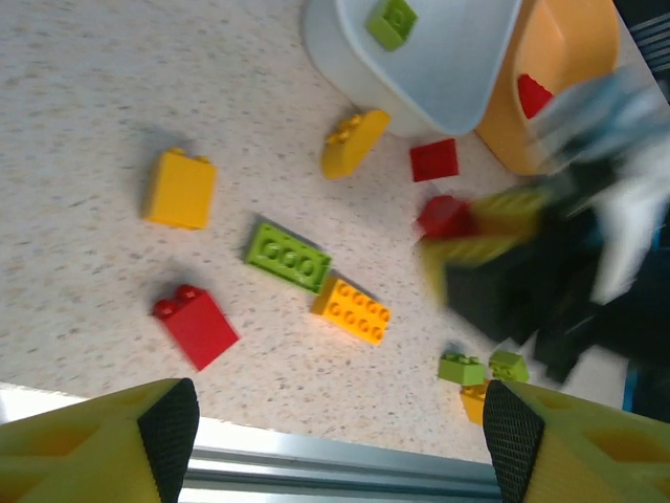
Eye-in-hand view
**Question:** If the camera image is displayed rotated a half-turn, which side, left or right, would the green brick near (x=459, y=369) be on relative to the green lego near (x=283, y=256)?
**Answer:** left

**Question:** Is it untrue that the green lego near (x=283, y=256) is not right of the green brick near (x=459, y=369)?
**Answer:** no

